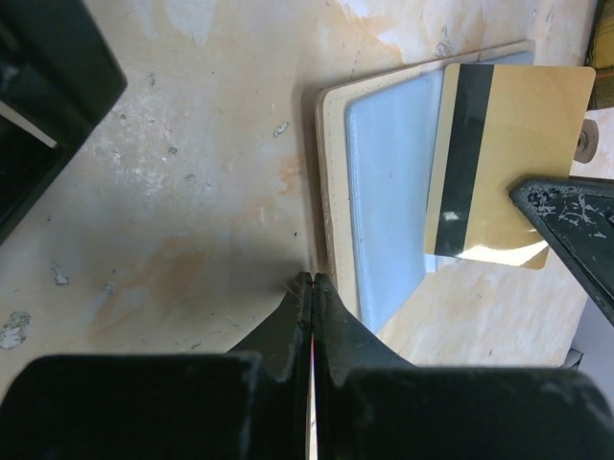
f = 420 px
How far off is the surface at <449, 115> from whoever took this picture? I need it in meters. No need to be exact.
0.18
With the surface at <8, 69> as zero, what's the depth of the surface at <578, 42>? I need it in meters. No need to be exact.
0.21
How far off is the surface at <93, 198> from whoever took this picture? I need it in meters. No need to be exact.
0.10
